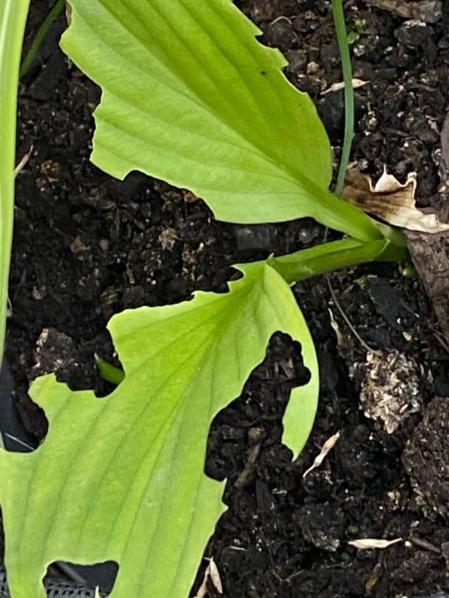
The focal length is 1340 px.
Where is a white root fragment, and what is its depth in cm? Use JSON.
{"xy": [373, 543], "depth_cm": 33.4}
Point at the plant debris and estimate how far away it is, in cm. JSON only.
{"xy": [388, 387], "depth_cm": 33.4}
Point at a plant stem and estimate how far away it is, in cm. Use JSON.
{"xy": [335, 258], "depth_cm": 32.4}
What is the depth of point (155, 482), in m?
0.293
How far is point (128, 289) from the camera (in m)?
0.358
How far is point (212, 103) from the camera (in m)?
0.303
